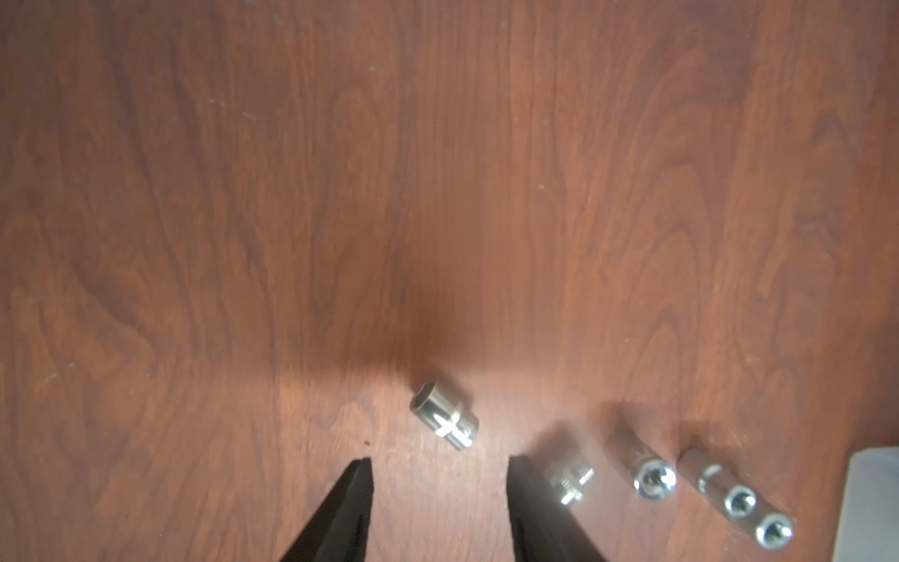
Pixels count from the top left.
camera to the smaller socket at 635,459 distance pls
[cm] Just the number.
=> 13.0
How wide must the gripper open to fit around the smaller socket at 635,459, in cm? Just the number.
=> 1.5
